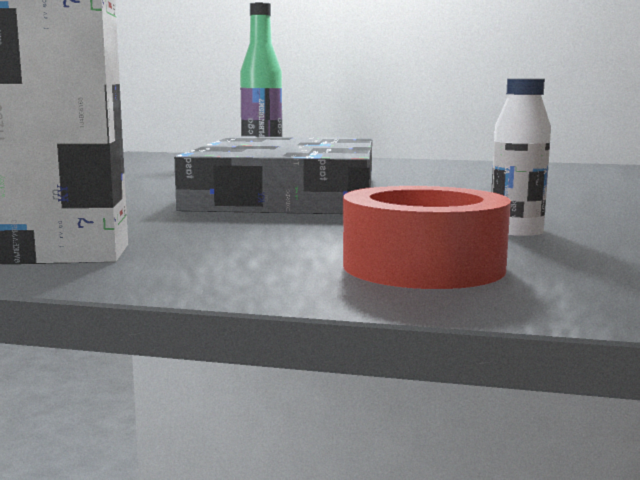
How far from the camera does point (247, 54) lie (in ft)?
3.365

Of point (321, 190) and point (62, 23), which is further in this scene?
point (321, 190)

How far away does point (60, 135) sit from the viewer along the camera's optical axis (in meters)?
0.485

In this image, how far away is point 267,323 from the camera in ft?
1.290

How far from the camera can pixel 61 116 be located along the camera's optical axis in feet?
1.582

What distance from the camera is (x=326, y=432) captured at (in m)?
1.343

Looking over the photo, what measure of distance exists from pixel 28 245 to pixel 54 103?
98mm

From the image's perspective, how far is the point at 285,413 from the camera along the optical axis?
135.3cm

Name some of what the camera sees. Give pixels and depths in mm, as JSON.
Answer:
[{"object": "bottle", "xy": [523, 155], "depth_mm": 589}, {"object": "box", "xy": [272, 174], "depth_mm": 692}]

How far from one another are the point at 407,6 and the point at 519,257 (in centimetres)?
73.8

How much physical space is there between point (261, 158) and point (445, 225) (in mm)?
293

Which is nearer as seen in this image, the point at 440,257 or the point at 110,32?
the point at 440,257

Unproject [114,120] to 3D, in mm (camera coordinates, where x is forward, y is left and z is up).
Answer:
(509, 144, 84)

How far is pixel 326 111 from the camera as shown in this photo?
122.0 centimetres

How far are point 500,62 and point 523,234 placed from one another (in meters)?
0.619

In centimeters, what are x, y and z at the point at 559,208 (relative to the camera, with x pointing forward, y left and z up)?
(73.4, -24.1, 3.2)

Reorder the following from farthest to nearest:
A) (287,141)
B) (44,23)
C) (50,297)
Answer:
(287,141) → (44,23) → (50,297)

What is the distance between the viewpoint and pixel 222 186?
69.9 cm
